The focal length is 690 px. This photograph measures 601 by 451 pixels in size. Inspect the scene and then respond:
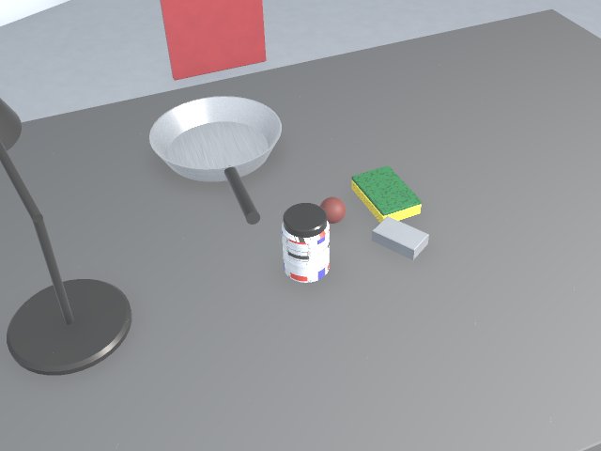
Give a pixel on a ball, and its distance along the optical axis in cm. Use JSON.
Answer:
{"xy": [333, 209], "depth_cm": 108.4}

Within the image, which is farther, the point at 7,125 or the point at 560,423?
the point at 7,125

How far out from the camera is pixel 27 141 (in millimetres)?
1318

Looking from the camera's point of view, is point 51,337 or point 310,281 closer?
point 51,337

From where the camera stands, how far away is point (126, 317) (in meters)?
0.950

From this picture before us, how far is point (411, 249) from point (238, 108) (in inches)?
19.42

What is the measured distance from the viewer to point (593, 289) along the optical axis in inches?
38.95

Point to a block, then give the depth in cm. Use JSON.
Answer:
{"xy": [400, 238], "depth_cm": 105.0}

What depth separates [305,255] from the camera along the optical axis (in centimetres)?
97.0

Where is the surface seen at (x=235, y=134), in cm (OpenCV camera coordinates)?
(-12.4, -17.3, 130.9)

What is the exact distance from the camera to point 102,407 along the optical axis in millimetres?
861

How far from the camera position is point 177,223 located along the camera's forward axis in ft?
3.690

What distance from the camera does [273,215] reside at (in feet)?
3.716

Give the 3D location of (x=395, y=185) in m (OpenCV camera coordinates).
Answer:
(0.158, -0.066, 1.141)

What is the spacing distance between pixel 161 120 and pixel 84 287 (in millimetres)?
409

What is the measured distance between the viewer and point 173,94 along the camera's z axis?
4.716 ft

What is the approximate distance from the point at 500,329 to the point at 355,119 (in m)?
0.560

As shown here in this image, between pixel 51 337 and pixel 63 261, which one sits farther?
pixel 63 261

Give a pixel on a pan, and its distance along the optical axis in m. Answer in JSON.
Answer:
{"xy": [218, 142], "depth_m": 1.292}

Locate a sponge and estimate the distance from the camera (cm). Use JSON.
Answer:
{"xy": [386, 194], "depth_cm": 112.3}

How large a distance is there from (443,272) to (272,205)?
12.15 inches
